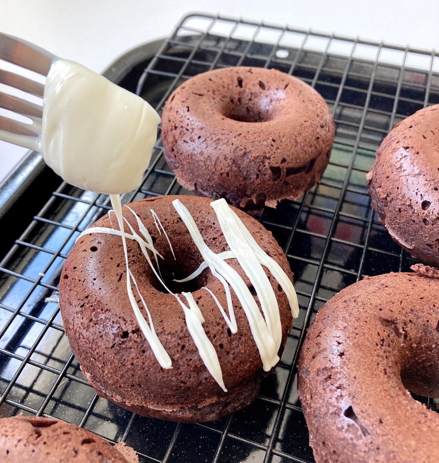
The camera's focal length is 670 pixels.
Query: How much is the width of the melted white chocolate at (96, 130)?
Result: 3.2 centimetres
Query: Estimate the true distance between the chocolate donut at (122, 331) and the melted white chocolate at (96, 130).
Result: 6.1 centimetres
Query: how wide the chocolate donut at (122, 331) is?
Result: 7.2 centimetres
Query: For this image, determine the depth of the chocolate donut at (122, 331).
Result: 20.4 centimetres
Query: Give the depth of the melted white chocolate at (96, 130) relative to the camera.
Result: 18.8 centimetres
